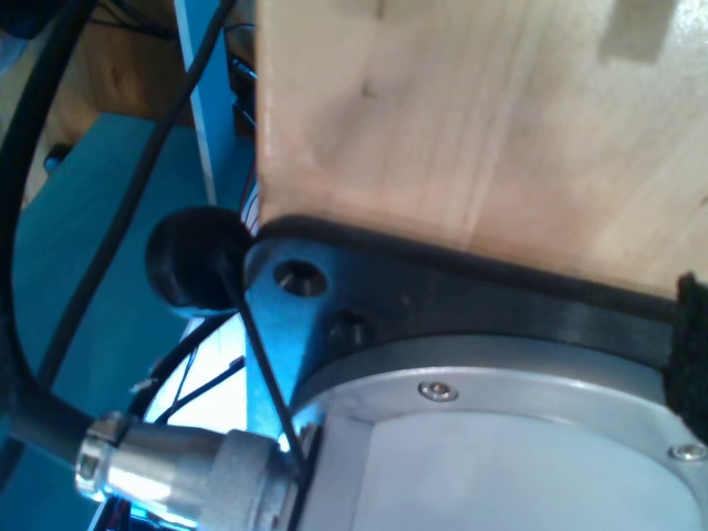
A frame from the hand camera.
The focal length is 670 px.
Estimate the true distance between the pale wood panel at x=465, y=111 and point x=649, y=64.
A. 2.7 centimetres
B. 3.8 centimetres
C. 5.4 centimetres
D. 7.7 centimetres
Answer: A
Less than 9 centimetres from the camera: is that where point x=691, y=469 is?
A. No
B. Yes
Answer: A
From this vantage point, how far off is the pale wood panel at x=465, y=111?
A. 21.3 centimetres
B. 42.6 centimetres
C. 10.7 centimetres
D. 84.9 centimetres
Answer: C
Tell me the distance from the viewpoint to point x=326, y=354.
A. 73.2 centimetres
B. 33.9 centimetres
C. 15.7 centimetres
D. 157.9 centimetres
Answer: C
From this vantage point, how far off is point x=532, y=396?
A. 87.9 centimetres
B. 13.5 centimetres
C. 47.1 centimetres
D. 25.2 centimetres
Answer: B
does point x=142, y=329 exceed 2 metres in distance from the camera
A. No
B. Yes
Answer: A
